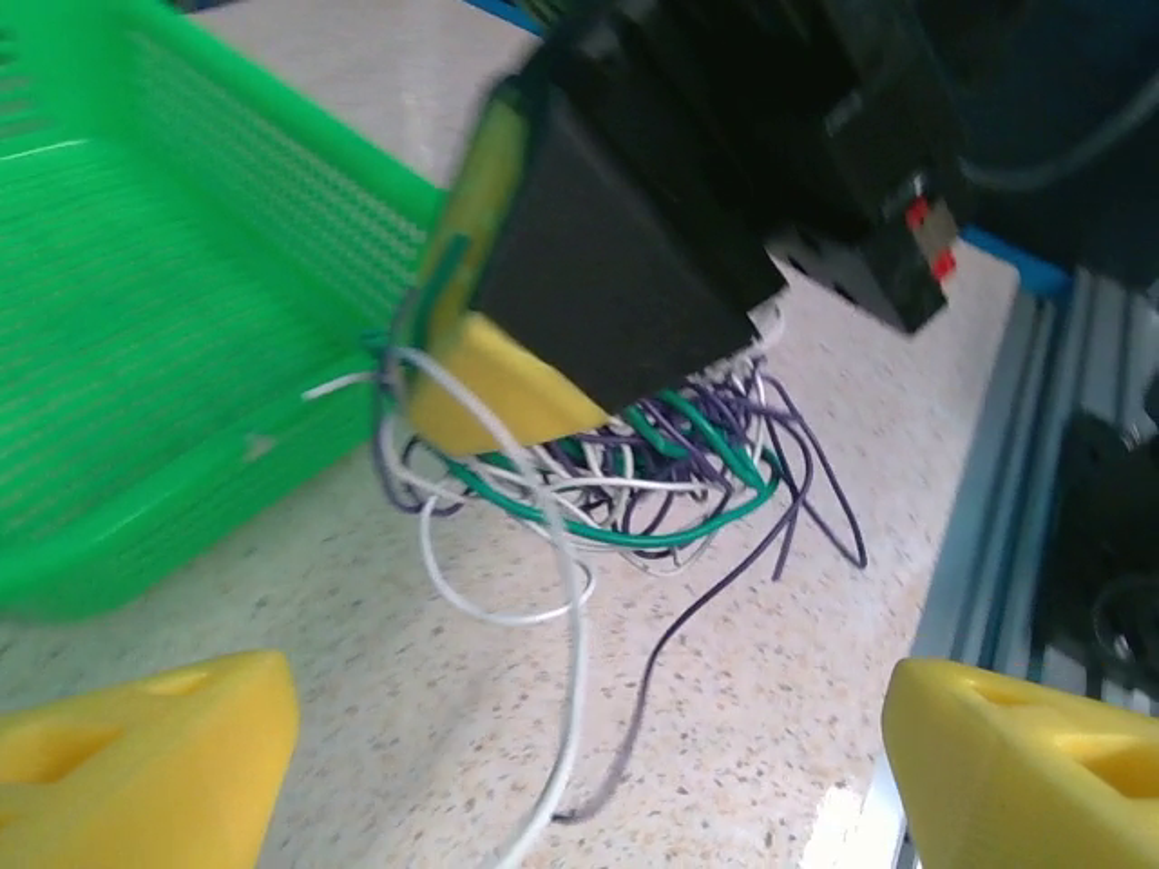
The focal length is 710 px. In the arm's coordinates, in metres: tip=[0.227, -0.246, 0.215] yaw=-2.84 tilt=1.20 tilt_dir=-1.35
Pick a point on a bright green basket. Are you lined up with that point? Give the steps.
Bright green basket: pixel (163, 362)
Where the gripper would land if lowered straight down: below the picture
Offset right in the picture ≈ -0.184 m
Offset up in the picture ≈ 0.224 m
Picture right, in the arm's axes = (cos(yaw), sin(yaw)) = (cos(-2.84), sin(-2.84)) = (-0.955, -0.297)
Picture up, in the arm's axes = (-sin(yaw), cos(yaw)) = (0.297, -0.955)
Move = offset right · picture right + offset up · picture up = -0.184 · (-0.955, -0.297) + 0.224 · (0.297, -0.955) = (0.242, -0.159) m
New position = tip + move = (0.227, -0.246) + (0.242, -0.159) = (0.469, -0.405) m
Length of the move = √(0.242² + (-0.159)²) = 0.290 m
Lined up (within 0.02 m)? 0.290 ≥ 0.02, so no
